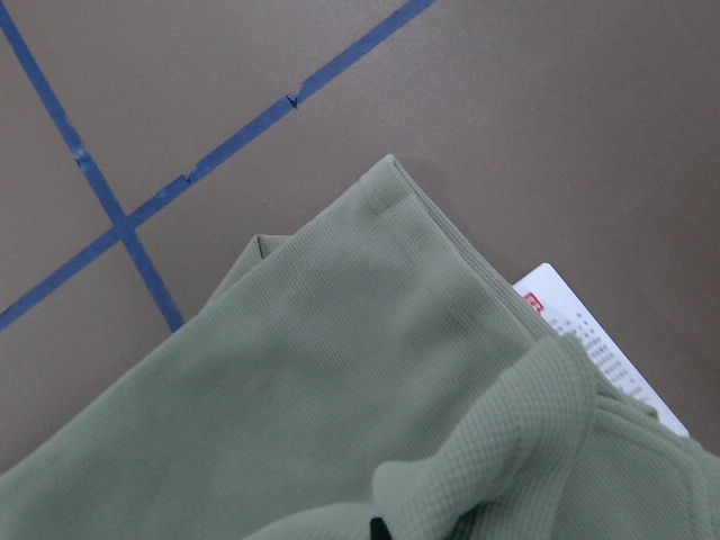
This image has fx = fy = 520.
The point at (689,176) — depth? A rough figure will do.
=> 25 centimetres
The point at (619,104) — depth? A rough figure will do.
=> 27 centimetres
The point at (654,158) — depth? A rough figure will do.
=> 26 centimetres
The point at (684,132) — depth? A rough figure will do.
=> 26 centimetres
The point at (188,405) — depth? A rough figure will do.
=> 28 centimetres
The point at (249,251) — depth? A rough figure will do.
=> 29 centimetres
